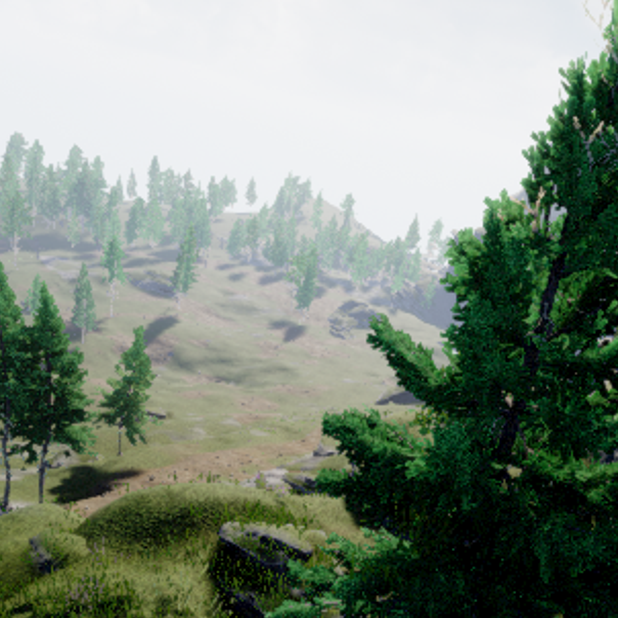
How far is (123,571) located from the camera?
16222 mm

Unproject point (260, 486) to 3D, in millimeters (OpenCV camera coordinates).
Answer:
(-1665, 6463, 23070)

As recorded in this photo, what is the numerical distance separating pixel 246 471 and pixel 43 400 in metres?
16.6

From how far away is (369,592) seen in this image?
733 centimetres

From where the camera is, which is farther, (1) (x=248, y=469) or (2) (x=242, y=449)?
(2) (x=242, y=449)

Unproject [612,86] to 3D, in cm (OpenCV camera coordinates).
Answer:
(355, -250, 778)

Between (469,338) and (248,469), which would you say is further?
(248,469)

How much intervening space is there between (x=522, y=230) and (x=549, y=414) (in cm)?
229

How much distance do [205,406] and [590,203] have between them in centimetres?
7199

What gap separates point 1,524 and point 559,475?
694 inches

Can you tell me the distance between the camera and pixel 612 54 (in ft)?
23.3

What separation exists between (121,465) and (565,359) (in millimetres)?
46851

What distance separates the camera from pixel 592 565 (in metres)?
6.20

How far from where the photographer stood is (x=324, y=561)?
1613 cm

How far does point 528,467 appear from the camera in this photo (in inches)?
330

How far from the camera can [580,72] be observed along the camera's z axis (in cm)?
772

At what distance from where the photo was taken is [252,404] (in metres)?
80.1

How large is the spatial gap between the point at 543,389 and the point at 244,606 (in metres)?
9.18

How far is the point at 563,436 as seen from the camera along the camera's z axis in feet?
25.0

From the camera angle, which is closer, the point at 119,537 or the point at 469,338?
the point at 469,338

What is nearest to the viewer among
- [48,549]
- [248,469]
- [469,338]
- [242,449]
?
[469,338]

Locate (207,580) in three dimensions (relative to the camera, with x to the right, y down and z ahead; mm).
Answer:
(-2542, 6938, 16043)

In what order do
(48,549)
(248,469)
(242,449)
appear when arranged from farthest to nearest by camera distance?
1. (242,449)
2. (248,469)
3. (48,549)
